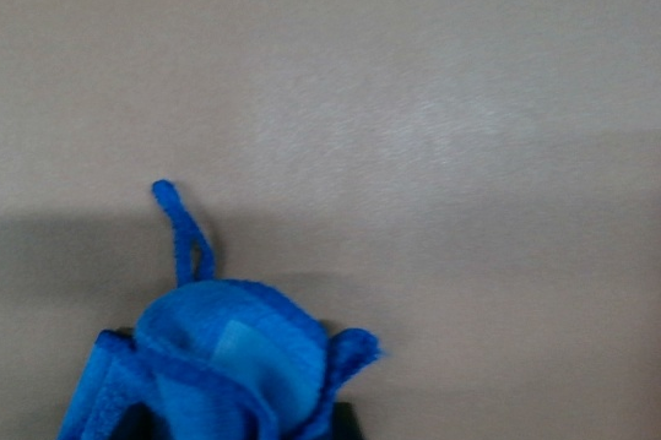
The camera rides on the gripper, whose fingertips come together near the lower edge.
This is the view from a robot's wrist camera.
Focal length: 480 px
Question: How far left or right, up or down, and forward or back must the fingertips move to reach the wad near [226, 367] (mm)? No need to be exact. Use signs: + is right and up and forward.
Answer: -2, +32, -31

